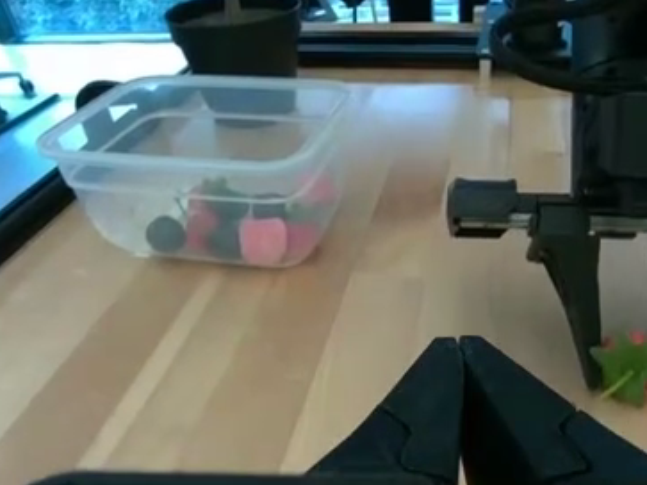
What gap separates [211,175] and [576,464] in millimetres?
293

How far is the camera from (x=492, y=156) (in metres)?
0.473

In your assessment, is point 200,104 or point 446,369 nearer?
point 446,369

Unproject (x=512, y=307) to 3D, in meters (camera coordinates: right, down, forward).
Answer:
(0.110, 0.038, 0.324)

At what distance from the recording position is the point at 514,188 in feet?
0.884

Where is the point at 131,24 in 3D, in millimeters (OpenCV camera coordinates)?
(-970, -1119, 3163)

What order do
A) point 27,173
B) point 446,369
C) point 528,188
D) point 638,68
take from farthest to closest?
1. point 27,173
2. point 528,188
3. point 638,68
4. point 446,369

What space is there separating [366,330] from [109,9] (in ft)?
10.669

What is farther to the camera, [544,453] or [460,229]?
[460,229]

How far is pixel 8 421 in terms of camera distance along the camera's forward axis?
0.308m

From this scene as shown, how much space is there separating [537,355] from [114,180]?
0.261 meters

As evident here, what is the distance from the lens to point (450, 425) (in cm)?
6.9

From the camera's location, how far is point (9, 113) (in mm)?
2924

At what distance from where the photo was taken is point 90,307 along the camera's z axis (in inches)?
14.81

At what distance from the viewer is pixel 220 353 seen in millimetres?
326

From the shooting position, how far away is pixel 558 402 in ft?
0.238

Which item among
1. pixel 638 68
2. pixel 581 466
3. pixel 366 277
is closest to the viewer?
pixel 581 466

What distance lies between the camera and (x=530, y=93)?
1.868 ft

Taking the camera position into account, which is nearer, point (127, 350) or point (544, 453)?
point (544, 453)

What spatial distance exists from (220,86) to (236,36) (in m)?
0.091

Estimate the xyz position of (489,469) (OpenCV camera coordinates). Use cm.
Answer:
(2.3, 3.1, 7.6)

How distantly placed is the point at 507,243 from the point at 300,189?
144 millimetres

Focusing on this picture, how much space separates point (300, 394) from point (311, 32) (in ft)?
1.844
